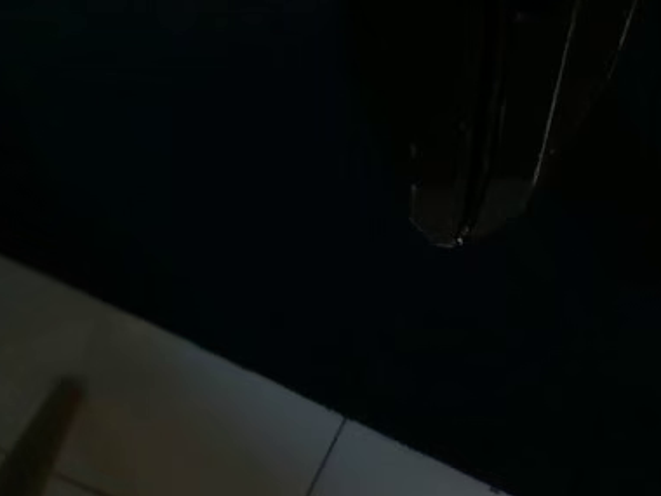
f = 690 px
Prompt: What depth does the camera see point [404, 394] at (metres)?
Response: About 0.722 m

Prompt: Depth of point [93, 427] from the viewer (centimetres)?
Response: About 75.2 cm

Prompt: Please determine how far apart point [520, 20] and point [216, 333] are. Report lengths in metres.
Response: About 0.687 m

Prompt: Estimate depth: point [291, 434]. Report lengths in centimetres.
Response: About 73.7 cm

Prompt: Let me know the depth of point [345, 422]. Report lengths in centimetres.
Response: About 73.1 cm

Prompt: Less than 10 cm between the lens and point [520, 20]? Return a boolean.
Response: True

